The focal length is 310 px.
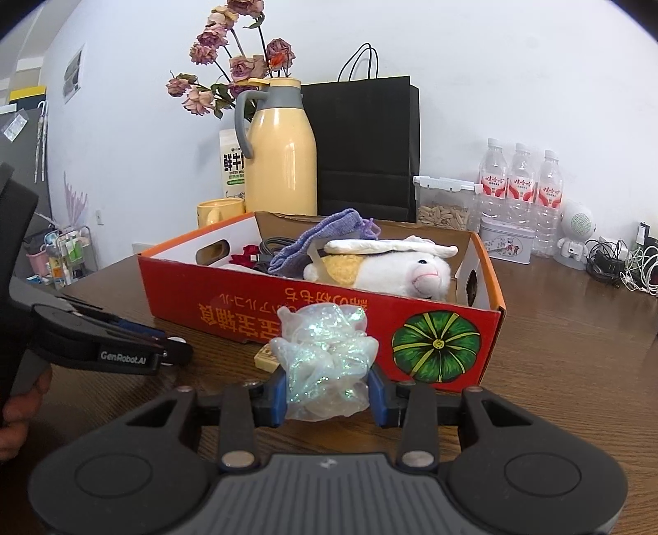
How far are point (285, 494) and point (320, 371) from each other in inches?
3.05

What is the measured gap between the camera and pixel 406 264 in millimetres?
227

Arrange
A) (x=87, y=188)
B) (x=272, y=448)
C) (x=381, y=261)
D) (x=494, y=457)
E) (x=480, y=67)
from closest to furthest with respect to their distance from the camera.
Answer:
(x=494, y=457)
(x=272, y=448)
(x=381, y=261)
(x=480, y=67)
(x=87, y=188)

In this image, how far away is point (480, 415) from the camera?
71 mm

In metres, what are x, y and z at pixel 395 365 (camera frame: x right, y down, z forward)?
(0.047, 0.048, 0.210)

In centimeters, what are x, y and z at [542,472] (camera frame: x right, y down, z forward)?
(4.3, 3.6, 4.3)

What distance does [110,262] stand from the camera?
139.7 cm

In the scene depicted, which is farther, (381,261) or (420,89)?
(420,89)

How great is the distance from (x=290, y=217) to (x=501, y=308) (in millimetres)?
340

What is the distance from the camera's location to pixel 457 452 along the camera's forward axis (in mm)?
151

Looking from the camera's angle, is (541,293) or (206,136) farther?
(206,136)

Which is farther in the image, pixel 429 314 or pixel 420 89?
pixel 420 89

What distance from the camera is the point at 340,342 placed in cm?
13.3

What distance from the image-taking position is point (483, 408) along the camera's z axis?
0.246 ft

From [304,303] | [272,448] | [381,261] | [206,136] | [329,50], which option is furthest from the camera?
[206,136]

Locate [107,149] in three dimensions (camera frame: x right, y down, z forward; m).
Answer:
(-1.090, -0.724, 1.078)

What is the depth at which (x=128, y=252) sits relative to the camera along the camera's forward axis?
4.153 ft

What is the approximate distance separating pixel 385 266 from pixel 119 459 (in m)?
0.214

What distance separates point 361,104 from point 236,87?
261 millimetres

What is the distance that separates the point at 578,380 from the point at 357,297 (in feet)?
0.722

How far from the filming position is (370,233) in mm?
264

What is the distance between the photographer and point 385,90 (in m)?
0.481

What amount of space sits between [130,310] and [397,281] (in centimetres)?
31.0
